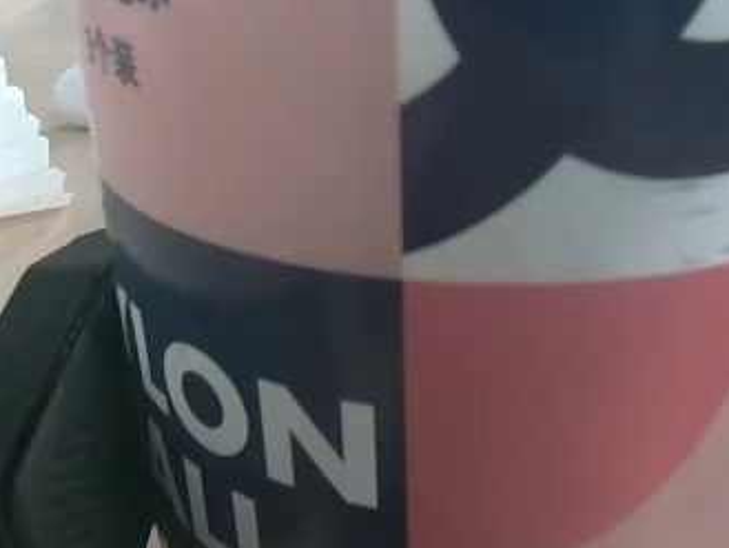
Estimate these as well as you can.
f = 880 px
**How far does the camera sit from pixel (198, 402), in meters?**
~0.062 m

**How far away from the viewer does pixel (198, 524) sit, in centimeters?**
~6.7 cm

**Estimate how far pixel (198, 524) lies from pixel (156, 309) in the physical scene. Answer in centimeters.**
~1.7 cm

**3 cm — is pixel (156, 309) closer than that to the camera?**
no

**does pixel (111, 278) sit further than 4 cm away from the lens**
yes

